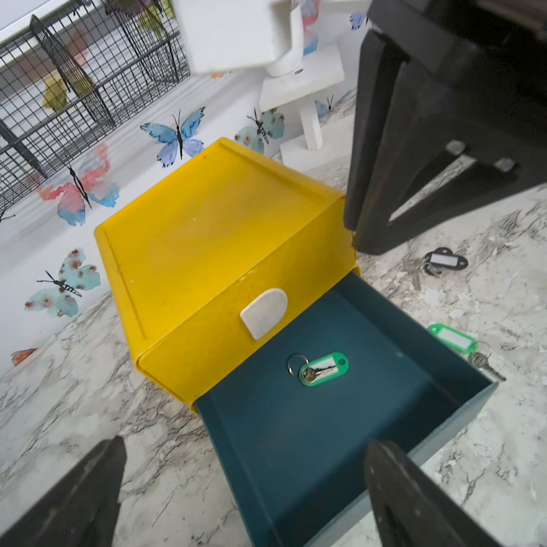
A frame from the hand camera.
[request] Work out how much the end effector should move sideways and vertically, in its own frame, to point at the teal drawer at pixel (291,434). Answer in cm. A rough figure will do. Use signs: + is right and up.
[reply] +4, -15
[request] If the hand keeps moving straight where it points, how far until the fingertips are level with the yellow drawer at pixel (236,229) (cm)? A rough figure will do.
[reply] 17
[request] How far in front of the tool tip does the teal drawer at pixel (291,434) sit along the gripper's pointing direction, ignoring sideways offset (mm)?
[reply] 123
